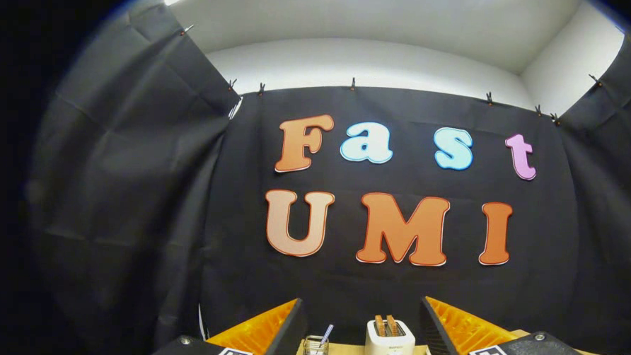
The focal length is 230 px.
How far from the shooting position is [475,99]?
3.224 feet

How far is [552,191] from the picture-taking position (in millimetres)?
641

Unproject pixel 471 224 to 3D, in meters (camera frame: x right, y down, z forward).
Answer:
(0.563, 0.187, 0.688)

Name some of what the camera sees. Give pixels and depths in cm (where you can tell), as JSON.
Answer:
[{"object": "white toaster", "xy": [389, 348], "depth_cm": 38.0}, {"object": "small wire holder", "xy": [315, 352]}]

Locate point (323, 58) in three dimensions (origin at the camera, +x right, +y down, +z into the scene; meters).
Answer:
(0.009, -1.246, 1.851)

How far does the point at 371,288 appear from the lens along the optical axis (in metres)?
0.683

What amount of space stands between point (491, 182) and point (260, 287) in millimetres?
1040

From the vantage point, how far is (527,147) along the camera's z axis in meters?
0.774

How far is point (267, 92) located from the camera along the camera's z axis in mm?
1231

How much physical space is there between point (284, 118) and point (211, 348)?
3.654ft

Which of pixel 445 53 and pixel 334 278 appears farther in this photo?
pixel 445 53

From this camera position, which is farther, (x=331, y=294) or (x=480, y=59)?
(x=480, y=59)

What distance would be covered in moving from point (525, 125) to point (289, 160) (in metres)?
1.244

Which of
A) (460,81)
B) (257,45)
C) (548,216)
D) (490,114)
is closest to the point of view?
(548,216)

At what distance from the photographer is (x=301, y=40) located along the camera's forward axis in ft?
6.809

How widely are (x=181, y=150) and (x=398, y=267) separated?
38.13 inches

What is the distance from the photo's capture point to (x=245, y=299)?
0.766 metres

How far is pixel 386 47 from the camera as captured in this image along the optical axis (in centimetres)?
186.0
